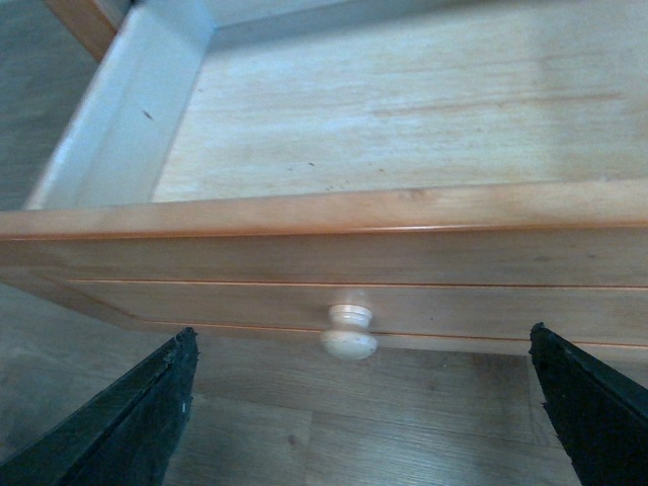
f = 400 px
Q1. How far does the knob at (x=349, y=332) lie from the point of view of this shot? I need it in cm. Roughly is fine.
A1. Roughly 16 centimeters

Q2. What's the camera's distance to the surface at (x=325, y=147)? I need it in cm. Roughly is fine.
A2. Roughly 27 centimeters

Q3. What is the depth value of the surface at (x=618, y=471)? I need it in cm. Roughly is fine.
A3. Roughly 7 centimeters

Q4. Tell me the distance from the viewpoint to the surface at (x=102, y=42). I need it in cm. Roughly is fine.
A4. Roughly 30 centimeters

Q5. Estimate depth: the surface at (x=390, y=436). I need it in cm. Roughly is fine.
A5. Roughly 45 centimeters

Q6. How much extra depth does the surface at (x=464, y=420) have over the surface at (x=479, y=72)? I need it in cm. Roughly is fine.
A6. Roughly 18 centimeters

